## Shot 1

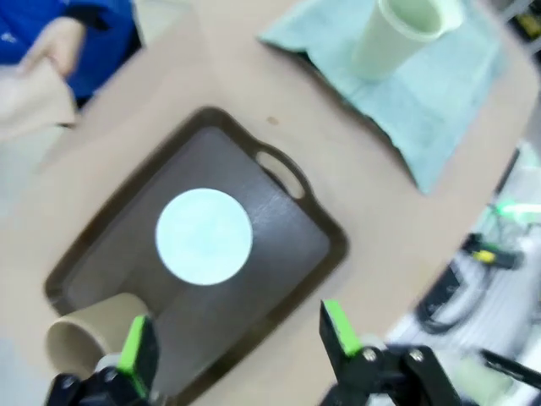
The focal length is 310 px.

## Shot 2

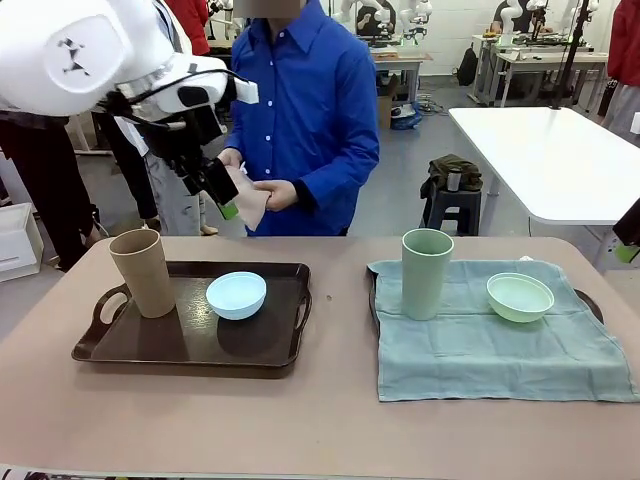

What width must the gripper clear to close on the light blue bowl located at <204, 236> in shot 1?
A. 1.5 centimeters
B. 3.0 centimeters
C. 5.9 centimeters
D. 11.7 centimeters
D.
